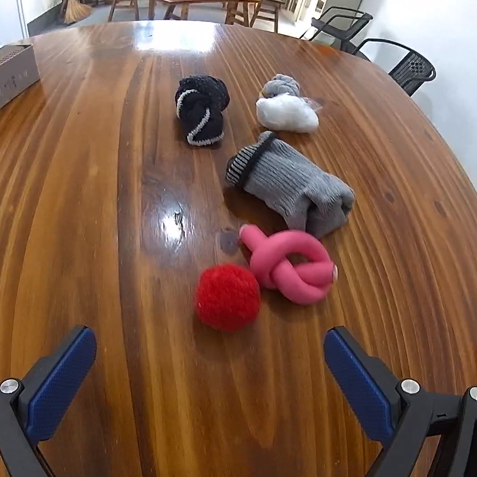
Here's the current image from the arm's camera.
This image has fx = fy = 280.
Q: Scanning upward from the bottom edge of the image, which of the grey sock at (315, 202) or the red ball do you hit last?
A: the grey sock
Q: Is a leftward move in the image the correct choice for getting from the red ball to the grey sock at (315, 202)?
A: no
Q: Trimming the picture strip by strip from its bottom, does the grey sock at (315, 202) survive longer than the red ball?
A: yes
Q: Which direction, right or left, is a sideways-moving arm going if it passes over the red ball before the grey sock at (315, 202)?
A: right
